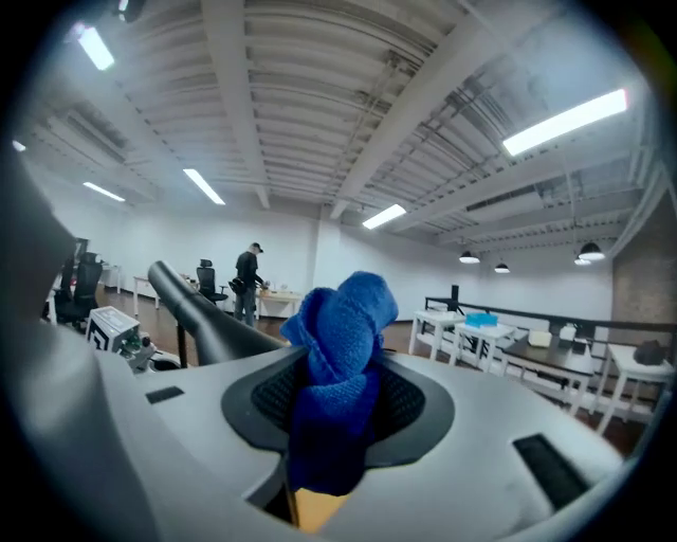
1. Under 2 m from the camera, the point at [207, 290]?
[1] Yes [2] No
[2] No
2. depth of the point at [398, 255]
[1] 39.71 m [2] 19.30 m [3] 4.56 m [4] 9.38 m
[3] 4.56 m
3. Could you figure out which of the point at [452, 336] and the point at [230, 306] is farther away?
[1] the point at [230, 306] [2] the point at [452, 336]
[1] the point at [230, 306]
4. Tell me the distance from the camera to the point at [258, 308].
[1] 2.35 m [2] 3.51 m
[2] 3.51 m
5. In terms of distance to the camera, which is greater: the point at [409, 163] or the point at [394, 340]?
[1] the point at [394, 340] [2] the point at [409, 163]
[1] the point at [394, 340]
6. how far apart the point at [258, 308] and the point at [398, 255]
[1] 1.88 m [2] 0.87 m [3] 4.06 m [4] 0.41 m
[3] 4.06 m
